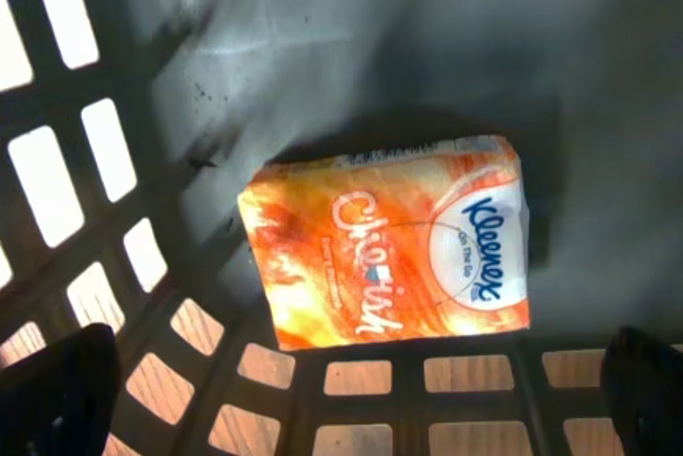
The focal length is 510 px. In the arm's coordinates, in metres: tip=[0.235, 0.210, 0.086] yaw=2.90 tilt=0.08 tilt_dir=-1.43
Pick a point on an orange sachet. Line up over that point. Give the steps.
Orange sachet: at (387, 228)
Where the gripper would land: (359, 242)
Offset right in the image ≈ 0.008 m
Offset up in the image ≈ 0.003 m
Image right, in the arm's axes = (cos(yaw), sin(yaw)) = (cos(2.90), sin(2.90)) = (-0.971, 0.239)
Image up, in the arm's axes = (-sin(yaw), cos(yaw)) = (-0.239, -0.971)
Move = offset right × image right + offset up × image up = 0.008 × (-0.971, 0.239) + 0.003 × (-0.239, -0.971) = (-0.008, -0.001) m
Goal = tip + move = (0.235, 0.210) + (-0.008, -0.001) = (0.227, 0.209) m
Distance to move = √((-0.008)² + (-0.001)²) = 0.008 m
Lined up before moving (within 0.02 m)? 0.008 < 0.02, so yes
